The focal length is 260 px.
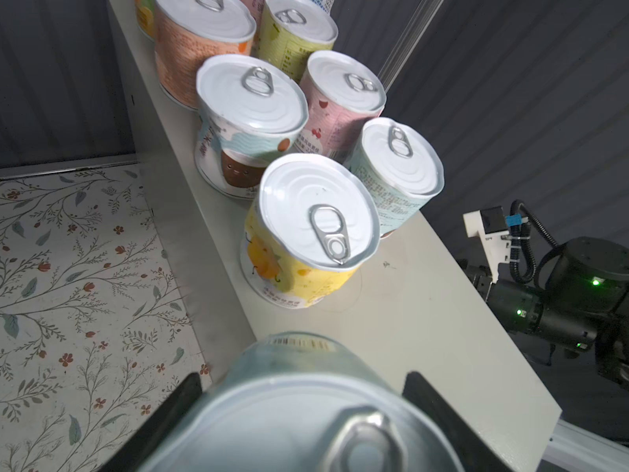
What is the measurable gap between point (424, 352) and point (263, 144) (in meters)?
0.185

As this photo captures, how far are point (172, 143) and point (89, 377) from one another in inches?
15.14

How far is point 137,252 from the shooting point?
1.578 feet

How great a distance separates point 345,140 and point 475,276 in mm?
234

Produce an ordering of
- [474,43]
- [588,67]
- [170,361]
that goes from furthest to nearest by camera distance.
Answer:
[474,43], [588,67], [170,361]

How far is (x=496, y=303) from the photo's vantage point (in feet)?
1.110

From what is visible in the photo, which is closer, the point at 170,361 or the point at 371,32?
the point at 170,361

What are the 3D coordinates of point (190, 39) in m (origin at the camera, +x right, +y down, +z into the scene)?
(-0.089, -0.131, 0.184)

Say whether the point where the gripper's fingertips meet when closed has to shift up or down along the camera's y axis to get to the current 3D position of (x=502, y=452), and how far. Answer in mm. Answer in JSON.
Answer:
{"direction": "down", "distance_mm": 93}

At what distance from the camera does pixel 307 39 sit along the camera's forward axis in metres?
0.242

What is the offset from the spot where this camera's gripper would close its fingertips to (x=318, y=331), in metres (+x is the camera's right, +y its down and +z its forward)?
(0.008, 0.010, 0.088)

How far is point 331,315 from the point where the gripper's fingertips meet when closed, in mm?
99

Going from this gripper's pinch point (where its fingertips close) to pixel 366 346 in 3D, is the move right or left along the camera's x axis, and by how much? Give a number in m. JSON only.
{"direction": "right", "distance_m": 0.042}

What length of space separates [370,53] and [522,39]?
1.090 feet

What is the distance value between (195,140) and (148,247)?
367 millimetres

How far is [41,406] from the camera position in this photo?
1.127 ft

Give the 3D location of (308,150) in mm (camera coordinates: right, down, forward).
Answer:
(-6, -76, 251)

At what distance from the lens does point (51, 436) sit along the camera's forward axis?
0.335m

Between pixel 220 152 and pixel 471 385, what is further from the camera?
pixel 471 385

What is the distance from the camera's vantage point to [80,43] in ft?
1.291

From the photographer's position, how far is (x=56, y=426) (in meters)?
0.341

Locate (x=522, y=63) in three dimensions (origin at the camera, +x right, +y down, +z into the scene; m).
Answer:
(0.436, -0.341, 0.579)

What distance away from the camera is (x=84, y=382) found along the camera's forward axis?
1.219 feet

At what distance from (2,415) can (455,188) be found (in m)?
0.968

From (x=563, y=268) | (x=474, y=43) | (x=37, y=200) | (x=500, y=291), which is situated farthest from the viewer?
(x=474, y=43)

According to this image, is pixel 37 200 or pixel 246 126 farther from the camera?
pixel 37 200

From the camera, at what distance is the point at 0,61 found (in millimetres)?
363
